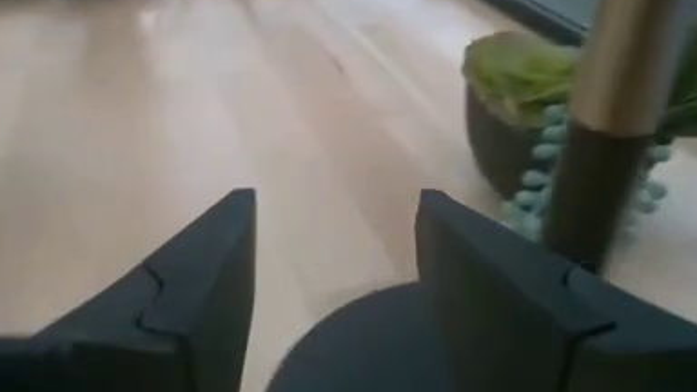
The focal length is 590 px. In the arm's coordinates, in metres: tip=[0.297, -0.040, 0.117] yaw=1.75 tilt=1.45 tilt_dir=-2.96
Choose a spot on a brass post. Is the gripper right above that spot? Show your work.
Brass post: pixel (636, 35)
Going straight down, the gripper lands: below the image
Error right in the image ~ 0.048 m
Error up in the image ~ 0.006 m
Image right, in the arm's axes = (cos(yaw), sin(yaw)) = (cos(1.75), sin(1.75)) = (-0.178, 0.984)
Image up, in the arm's axes = (-sin(yaw), cos(yaw)) = (-0.984, -0.178)
Move = error right * image right + error up * image up = 0.048 * (-0.178, 0.984) + 0.006 * (-0.984, -0.178) = (-0.014, 0.046) m
Target = tip + move = (0.297, -0.040) + (-0.014, 0.046) = (0.283, 0.006) m
Length of the move = sqrt((-0.014)**2 + 0.046**2) = 0.048 m
Lined up (within 0.02 m)? 0.048 >= 0.02, so no
